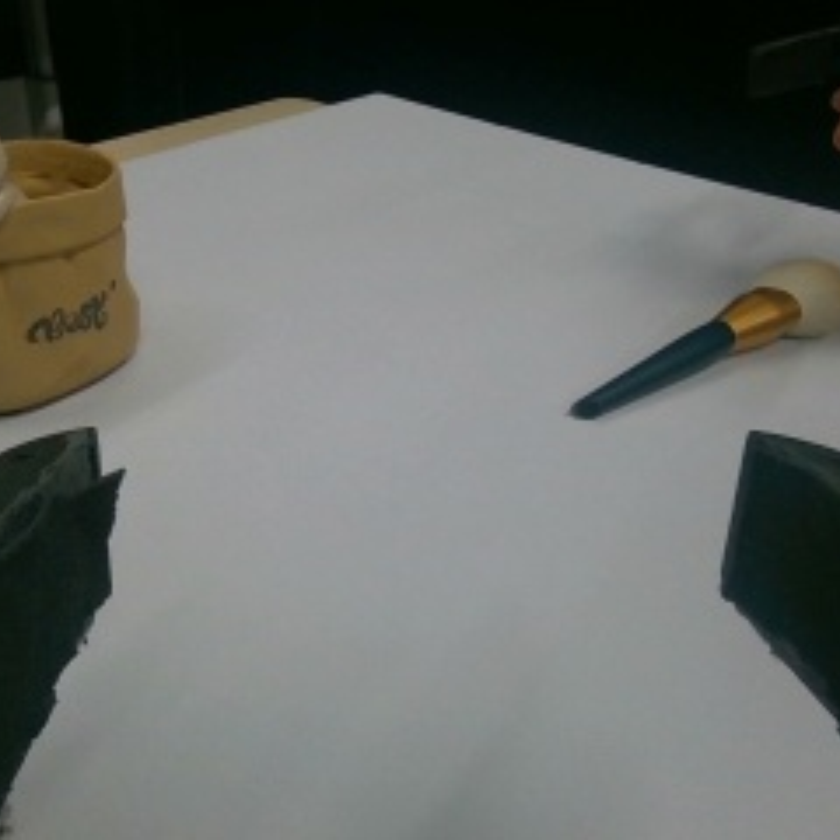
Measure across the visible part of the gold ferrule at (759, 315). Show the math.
Physical size ≈ 2.6 cm
Edge pixels: (749, 291), (772, 342)
Size in the image = √((772 − 749)² + (342 − 291)²) = 56 px
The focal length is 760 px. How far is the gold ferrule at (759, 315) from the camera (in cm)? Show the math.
Depth = focal length × physical size / size in the image = 760 × 2.6 / 56 = 35.3 cm
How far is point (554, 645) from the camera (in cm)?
21.4
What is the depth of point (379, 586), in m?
0.23
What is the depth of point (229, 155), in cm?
53.3
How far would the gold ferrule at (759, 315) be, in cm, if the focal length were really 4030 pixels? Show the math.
Depth = focal length × physical size / size in the image = 4030 × 2.6 / 56 = 187.1 cm
